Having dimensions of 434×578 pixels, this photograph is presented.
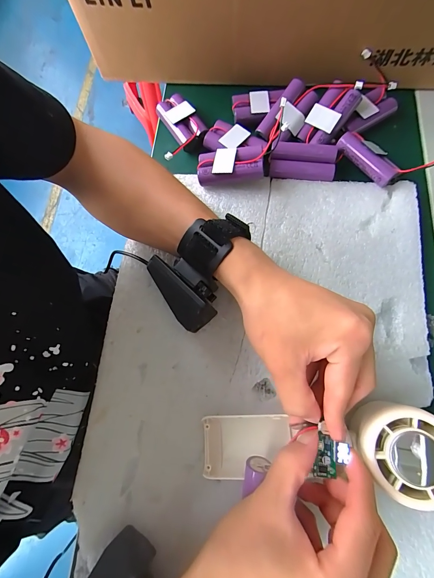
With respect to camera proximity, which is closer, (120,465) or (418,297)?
(120,465)

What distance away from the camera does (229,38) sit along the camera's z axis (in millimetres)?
303

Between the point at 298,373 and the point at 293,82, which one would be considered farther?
the point at 293,82

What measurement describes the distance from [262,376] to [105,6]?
0.386m

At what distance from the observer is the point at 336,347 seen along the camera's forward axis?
168 mm

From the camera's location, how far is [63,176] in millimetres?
264

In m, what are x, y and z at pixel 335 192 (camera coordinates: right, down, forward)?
(0.121, -0.098, 0.293)

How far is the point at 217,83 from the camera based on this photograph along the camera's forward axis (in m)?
0.352

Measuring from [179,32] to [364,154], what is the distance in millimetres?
228

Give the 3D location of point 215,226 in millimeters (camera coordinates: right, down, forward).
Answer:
(-1, -45, 206)

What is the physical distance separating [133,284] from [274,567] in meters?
0.222

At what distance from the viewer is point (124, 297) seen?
0.891ft

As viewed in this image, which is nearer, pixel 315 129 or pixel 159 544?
pixel 159 544

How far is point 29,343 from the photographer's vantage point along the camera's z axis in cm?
23.3

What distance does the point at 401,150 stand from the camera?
1.113 feet

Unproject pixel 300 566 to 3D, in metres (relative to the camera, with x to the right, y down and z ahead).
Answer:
(0.042, 0.138, 0.142)

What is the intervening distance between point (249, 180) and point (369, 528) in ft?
0.903

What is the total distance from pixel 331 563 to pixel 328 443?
6.4 cm

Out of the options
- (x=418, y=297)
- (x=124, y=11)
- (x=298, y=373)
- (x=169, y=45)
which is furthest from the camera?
(x=169, y=45)

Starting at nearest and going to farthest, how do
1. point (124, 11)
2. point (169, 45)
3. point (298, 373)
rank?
point (298, 373)
point (124, 11)
point (169, 45)

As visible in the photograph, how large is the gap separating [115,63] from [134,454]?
0.418 meters

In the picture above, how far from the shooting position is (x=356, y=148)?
0.288m

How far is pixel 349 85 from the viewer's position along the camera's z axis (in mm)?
286
